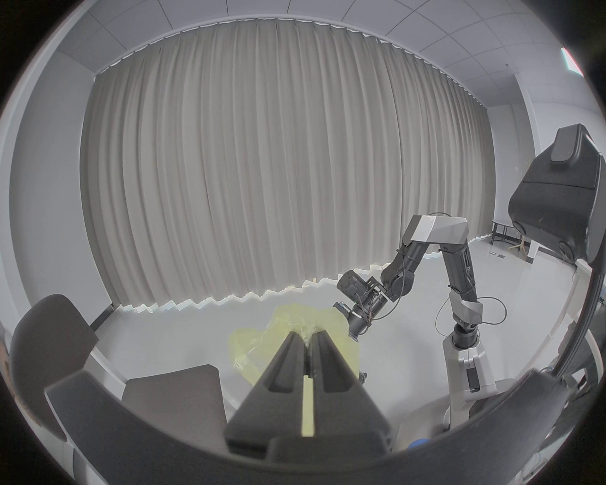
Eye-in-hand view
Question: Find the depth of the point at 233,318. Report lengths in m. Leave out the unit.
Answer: 1.218

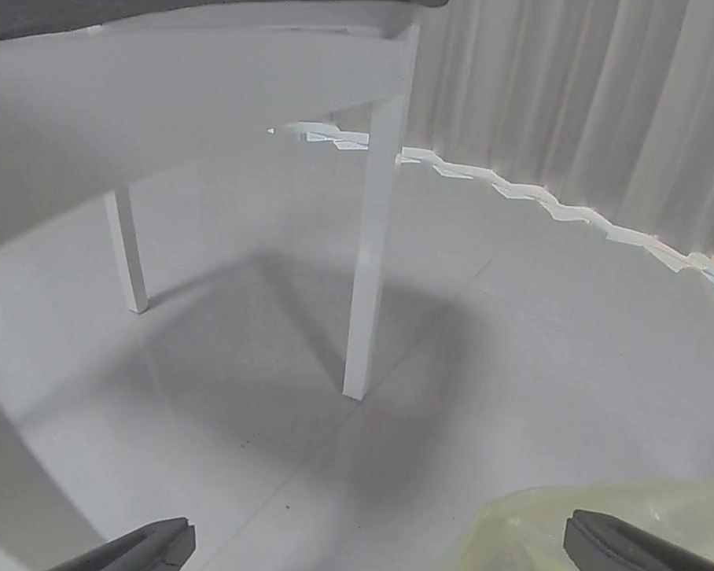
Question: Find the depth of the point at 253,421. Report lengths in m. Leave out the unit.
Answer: 0.454

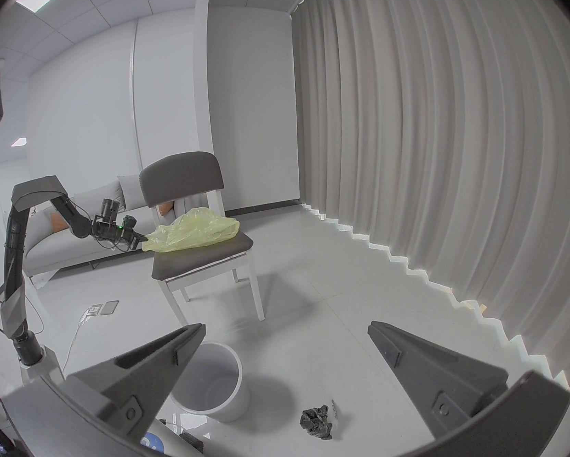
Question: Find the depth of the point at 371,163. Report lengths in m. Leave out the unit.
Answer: 1.313

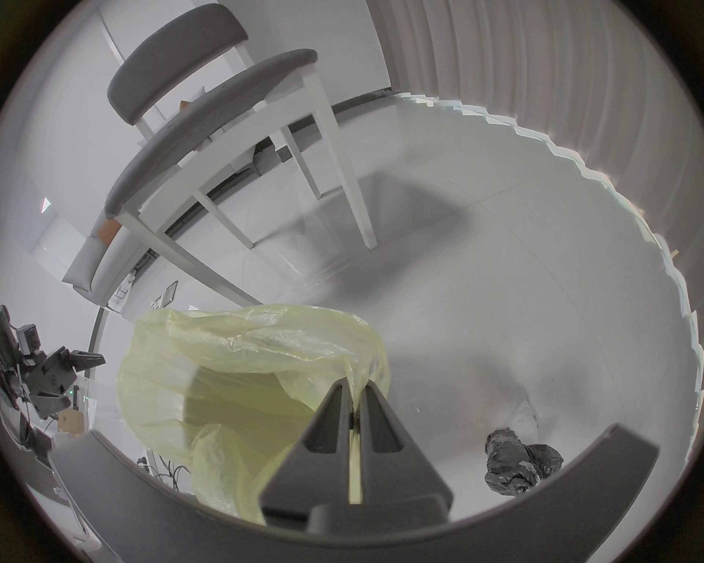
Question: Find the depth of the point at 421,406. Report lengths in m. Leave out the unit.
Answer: 0.300

